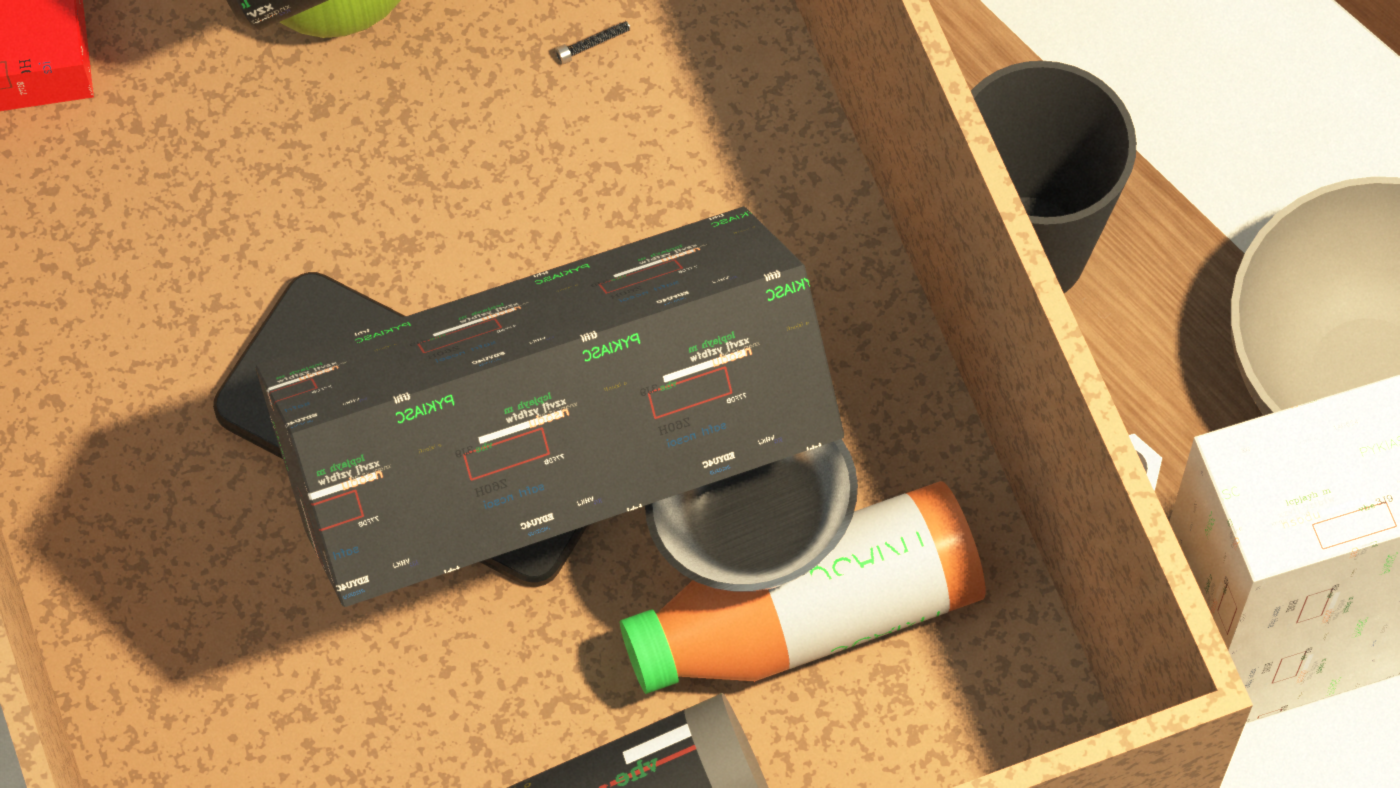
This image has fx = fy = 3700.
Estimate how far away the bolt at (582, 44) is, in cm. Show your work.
True size ≈ 3.3 cm
Endpoints: (557, 57), (627, 22)
Size in pixels = √((627 - 557)² + (57 - 22)²) = 78 px
Distance from the camera = focal length × true size / size in pixels = 3700 × 3.3 / 78 = 156.5 cm
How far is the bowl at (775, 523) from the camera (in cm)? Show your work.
True size ≈ 7.5 cm
Endpoints: (667, 560), (856, 496)
Size in pixels = √((856 - 667)² + (560 - 496)²) = 200 px
Distance from the camera = focal length × true size / size in pixels = 3700 × 7.5 / 200 = 138.8 cm
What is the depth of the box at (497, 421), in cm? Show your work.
True size ≈ 20.1 cm
Endpoints: (292, 488), (816, 317)
Size in pixels = √((816 - 292)² + (488 - 317)²) = 551 px
Distance from the camera = focal length × true size / size in pixels = 3700 × 20.1 / 551 = 135.0 cm
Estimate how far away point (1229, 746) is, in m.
1.301
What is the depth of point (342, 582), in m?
1.338
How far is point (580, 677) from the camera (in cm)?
144.5
